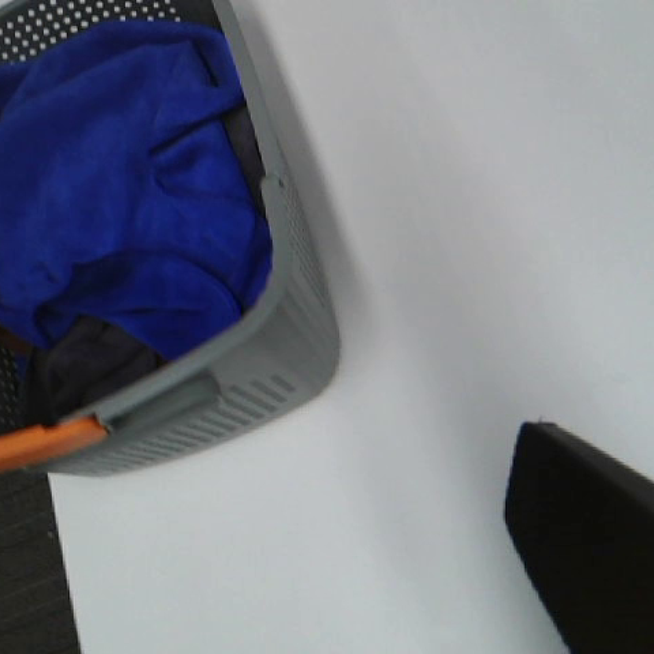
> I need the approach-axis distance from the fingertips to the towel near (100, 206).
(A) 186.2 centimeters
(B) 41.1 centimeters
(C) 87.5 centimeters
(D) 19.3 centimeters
(B) 41.1 centimeters
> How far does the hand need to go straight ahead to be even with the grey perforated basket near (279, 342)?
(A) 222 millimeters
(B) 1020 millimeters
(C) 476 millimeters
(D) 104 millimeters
(A) 222 millimeters
